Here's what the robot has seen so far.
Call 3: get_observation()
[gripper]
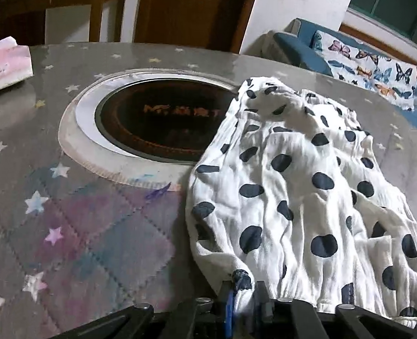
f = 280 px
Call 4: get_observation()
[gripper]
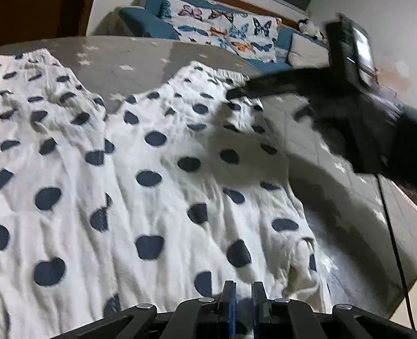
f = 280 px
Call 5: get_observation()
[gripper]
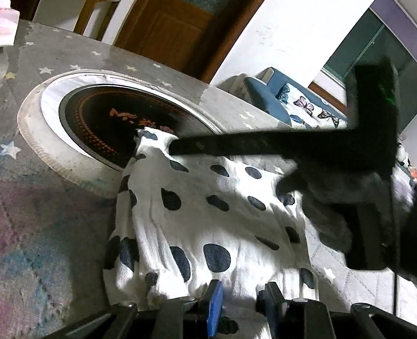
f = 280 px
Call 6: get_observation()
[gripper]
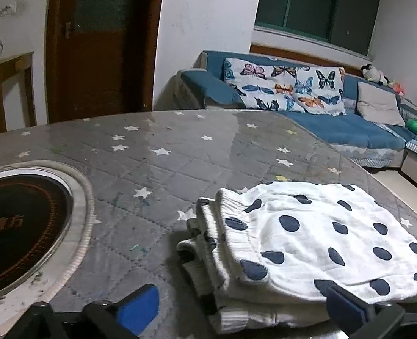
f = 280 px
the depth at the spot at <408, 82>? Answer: Looks like 2.630 m.
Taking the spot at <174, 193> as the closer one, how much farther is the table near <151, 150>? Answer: 0.107 m.
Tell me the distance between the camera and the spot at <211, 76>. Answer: About 1.813 m from the camera.
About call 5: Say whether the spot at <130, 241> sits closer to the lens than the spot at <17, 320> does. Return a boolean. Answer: false
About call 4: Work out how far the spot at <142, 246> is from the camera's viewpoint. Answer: I'd estimate 0.168 m.
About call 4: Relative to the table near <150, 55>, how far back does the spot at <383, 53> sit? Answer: The spot at <383, 53> is 2.046 m farther back.
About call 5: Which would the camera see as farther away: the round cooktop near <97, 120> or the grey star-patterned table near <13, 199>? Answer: My answer is the round cooktop.
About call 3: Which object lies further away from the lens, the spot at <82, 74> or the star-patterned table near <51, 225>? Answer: That's the spot at <82, 74>.
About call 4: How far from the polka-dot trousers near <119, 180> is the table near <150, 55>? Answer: Just about 0.377 m.
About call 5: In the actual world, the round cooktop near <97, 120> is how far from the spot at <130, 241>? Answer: Just about 0.194 m.
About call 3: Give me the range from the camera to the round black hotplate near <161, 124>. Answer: Depth: 0.346 m.
